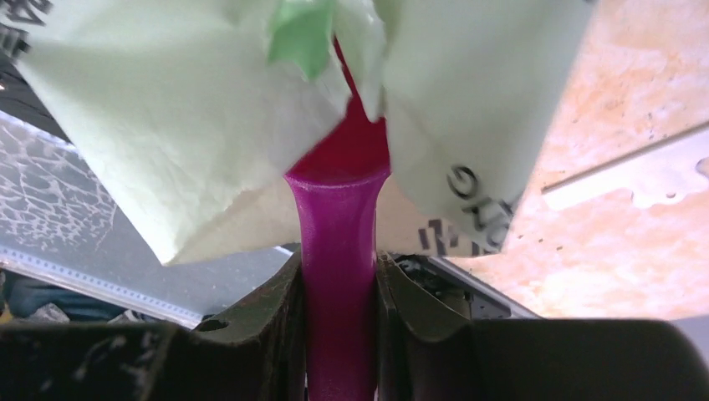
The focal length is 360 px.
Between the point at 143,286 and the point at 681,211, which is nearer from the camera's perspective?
the point at 681,211

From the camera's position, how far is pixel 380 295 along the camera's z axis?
9.7 cm

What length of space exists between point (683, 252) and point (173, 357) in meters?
0.453

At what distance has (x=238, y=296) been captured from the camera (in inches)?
22.61

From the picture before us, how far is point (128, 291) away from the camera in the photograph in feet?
2.061

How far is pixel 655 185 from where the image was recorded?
10.20 inches

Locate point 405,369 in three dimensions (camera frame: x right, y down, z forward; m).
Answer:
(0.010, 0.032, 0.069)

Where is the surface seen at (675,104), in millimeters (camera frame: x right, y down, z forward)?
(200, -62, 223)

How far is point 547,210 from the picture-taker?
1.047 ft

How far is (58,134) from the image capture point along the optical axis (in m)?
0.312

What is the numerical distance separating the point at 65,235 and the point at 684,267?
0.726 meters

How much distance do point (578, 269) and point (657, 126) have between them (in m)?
0.201

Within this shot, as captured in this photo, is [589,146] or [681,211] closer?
[589,146]

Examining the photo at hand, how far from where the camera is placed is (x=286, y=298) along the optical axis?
90 millimetres

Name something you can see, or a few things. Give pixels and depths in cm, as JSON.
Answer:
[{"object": "magenta handle", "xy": [339, 210], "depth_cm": 10.3}]

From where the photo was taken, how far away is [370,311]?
109 millimetres

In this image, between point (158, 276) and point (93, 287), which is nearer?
point (158, 276)

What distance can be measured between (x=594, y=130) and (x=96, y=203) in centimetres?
48.0
